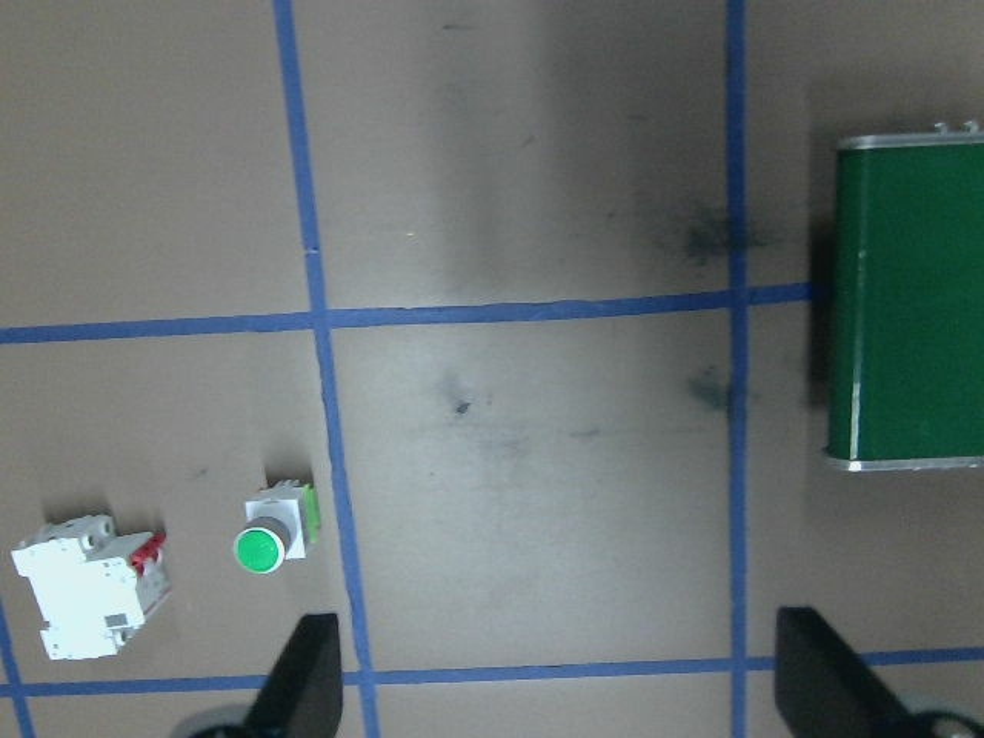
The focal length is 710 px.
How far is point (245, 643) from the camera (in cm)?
45.9
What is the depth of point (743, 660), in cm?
45.3
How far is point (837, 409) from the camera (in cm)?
35.3
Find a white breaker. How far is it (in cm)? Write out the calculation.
Pixel: (100, 583)
Edges: (81, 517), (113, 653)
Size in the image = √((113 − 81)² + (653 − 517)²) = 140 px
Actual size ≈ 8.4 cm
Distance from the camera = focal length × actual size / size in the image = 710 × 8.4 / 140 = 42.6 cm
